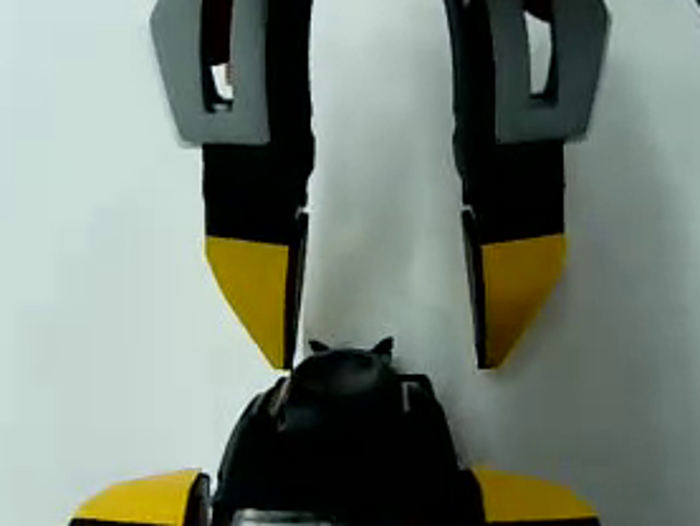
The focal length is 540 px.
Prompt: Let me know whether the spot at pixel (595,479) is farther from the camera than 7.9 centimeters. Write 1 for yes and 0 for no.
Response: 1

Prompt: Let me know whether the spot at pixel (691,246) is farther from the camera than 10 centimeters. Write 1 for yes and 0 for no.
Response: 1

Prompt: Let me know whether the spot at pixel (506,451) is farther from the camera than 30 centimeters. Write 1 for yes and 0 for no.
Response: 0

Prompt: Let me know whether the spot at pixel (213,147) is farther from the camera than 5 centimeters. Write 1 for yes and 0 for no.
Response: 1

Prompt: Let me know whether the spot at pixel (534,249) is farther from the camera than 20 centimeters. Write 1 for yes and 0 for no.
Response: 0

Prompt: Let me know whether the spot at pixel (640,509) is farther from the camera than 20 centimeters. Write 1 for yes and 0 for no.
Response: 0

Prompt: Tell me the distance between the spot at pixel (640,509) and the spot at pixel (162,140). Roughly is fine.
Response: 23 centimeters.

